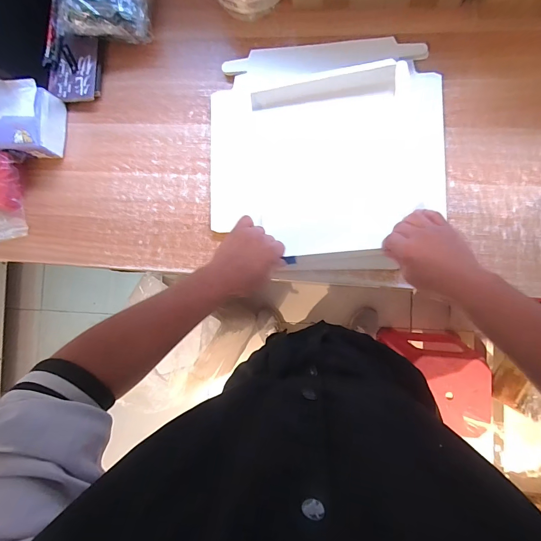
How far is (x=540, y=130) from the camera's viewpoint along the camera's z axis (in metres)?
0.461

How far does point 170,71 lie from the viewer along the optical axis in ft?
1.771

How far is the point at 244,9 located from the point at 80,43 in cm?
28.7

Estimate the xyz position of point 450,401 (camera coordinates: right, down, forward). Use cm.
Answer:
(53.1, 38.5, 93.6)

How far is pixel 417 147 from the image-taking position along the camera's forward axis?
0.472 meters

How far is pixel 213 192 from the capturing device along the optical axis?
514mm

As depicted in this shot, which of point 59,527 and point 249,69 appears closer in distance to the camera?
point 59,527

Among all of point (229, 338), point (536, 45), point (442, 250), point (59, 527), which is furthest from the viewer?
point (229, 338)

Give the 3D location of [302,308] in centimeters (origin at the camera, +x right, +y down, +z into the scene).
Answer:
(12.9, 15.6, 129.7)

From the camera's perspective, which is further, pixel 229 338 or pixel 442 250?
pixel 229 338

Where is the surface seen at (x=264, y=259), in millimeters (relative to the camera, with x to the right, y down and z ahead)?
(-8, -14, 408)

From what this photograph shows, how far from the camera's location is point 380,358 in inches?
16.99

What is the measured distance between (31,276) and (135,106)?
1225mm

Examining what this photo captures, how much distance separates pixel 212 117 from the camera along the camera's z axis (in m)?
0.519

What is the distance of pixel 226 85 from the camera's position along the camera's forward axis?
530 mm

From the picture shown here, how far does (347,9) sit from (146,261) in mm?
523

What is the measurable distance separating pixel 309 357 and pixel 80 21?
63.1cm

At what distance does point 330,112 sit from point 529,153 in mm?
297

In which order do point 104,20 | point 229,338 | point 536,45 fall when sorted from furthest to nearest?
1. point 229,338
2. point 104,20
3. point 536,45

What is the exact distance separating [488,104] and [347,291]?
856 millimetres

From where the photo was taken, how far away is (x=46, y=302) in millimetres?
1466

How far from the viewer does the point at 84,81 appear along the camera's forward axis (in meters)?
0.546
